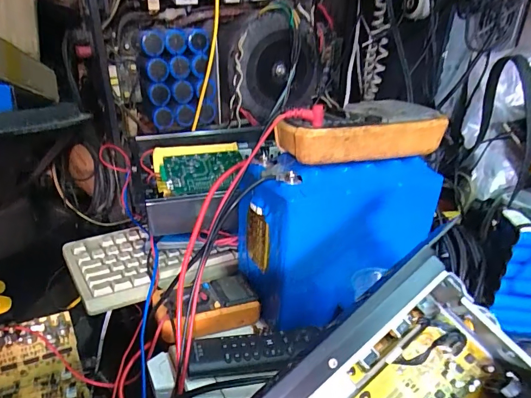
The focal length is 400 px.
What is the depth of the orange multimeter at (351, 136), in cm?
41.8
